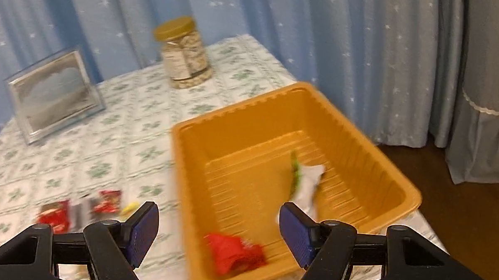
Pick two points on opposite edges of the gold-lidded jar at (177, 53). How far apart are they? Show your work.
Real size ≈ 9.5 cm
Opposite edges: (162, 59), (203, 45)
Apparent size = √((203 - 162)² + (59 - 45)²) = 43 px
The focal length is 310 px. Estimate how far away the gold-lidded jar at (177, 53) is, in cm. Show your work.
Distance from the camera = focal length × real size / apparent size = 310 × 9.5 / 43 = 68.5 cm
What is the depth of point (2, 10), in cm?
74.0
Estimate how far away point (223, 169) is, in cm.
44.1
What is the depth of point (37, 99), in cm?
64.8
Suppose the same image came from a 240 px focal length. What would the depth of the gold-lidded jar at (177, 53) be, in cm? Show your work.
Distance from the camera = focal length × real size / apparent size = 240 × 9.5 / 43 = 53.0 cm
